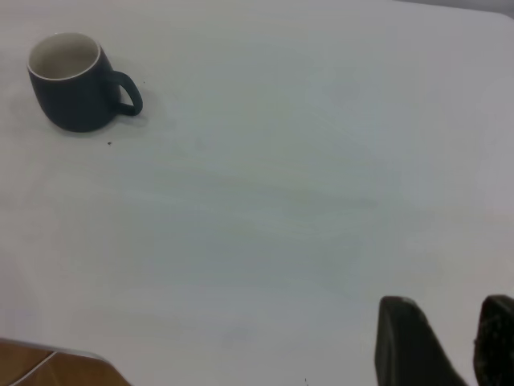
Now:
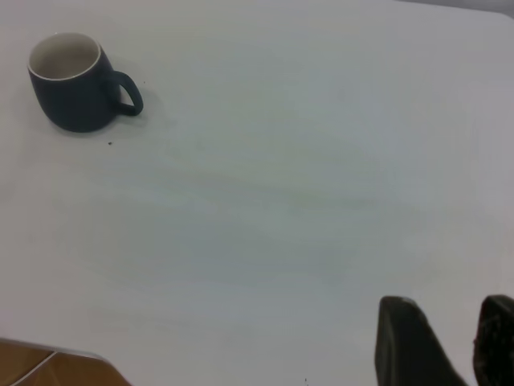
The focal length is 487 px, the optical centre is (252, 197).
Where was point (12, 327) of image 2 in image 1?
[11, 327]
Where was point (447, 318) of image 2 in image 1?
[448, 318]
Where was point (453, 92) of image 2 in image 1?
[454, 92]
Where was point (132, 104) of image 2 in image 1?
[131, 103]
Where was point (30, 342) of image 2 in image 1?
[30, 342]
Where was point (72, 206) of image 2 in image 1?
[72, 206]
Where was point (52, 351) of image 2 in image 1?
[52, 351]
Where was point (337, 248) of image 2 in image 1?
[337, 249]
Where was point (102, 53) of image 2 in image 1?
[102, 53]
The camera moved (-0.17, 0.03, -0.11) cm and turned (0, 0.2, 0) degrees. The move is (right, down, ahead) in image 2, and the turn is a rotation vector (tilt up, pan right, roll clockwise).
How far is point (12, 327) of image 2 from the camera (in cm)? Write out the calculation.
Match in image 1: (11, 327)
Lens distortion: small
With the camera's turn undone = (11, 327) rotated by (0, -0.2, 0) degrees = (9, 327)
Disparity in x = 9 − 12 = -3 px, too small to triangulate
Estimated depth ≈ 46.3 cm
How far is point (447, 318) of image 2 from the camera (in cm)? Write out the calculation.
Match in image 1: (448, 318)
Lens distortion: small
With the camera's turn undone = (448, 318) rotated by (0, -0.2, 0) degrees = (446, 318)
Disparity in x = 446 − 447 = -1 px, too small to triangulate
Estimated depth ≈ 46.6 cm
